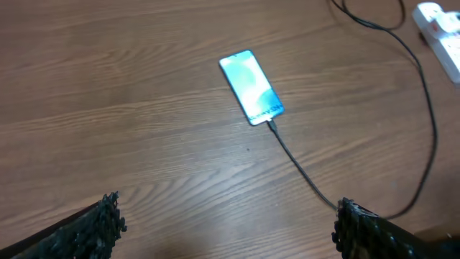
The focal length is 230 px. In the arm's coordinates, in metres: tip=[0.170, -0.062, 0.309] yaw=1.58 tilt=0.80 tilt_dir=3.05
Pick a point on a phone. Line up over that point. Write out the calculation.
Phone: at (261, 103)
Where the gripper would land: (210, 211)
Offset right in the image ≈ 0.093 m
Offset up in the image ≈ 0.201 m
Image right, in the arm's axes = (cos(yaw), sin(yaw)) = (cos(1.58), sin(1.58)) = (-0.009, 1.000)
Image up, in the arm's axes = (-sin(yaw), cos(yaw)) = (-1.000, -0.009)
Move = offset right × image right + offset up × image up = 0.093 × (-0.009, 1.000) + 0.201 × (-1.000, -0.009) = (-0.202, 0.091) m
Goal = tip + move = (0.170, -0.062) + (-0.202, 0.091) = (-0.032, 0.029) m
Distance to move = √((-0.202)² + 0.091²) = 0.222 m
Lined up already (within 0.02 m)? 0.222 ≥ 0.02, so no
